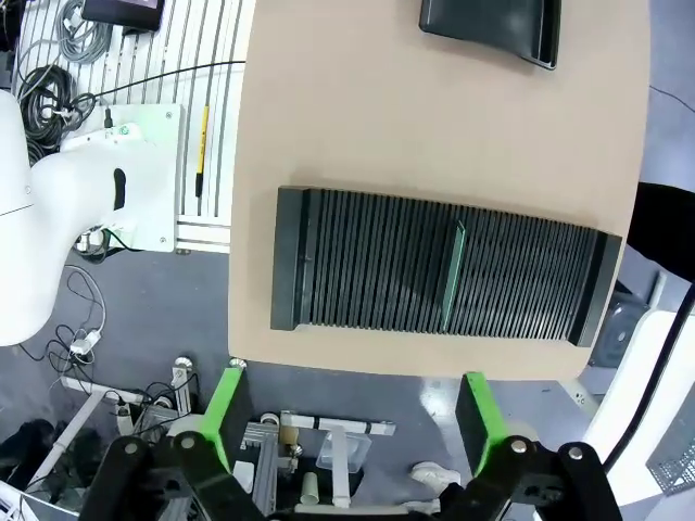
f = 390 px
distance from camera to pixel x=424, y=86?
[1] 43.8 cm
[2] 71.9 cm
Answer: 1
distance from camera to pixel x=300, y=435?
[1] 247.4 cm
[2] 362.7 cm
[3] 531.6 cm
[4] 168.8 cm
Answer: 4
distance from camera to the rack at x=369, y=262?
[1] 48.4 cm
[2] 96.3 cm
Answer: 1
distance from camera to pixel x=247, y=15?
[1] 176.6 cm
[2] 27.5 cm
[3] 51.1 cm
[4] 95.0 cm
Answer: 3
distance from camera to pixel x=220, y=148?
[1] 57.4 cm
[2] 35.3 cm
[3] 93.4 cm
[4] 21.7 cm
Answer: 1
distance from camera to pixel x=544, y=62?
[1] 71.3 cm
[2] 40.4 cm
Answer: 2
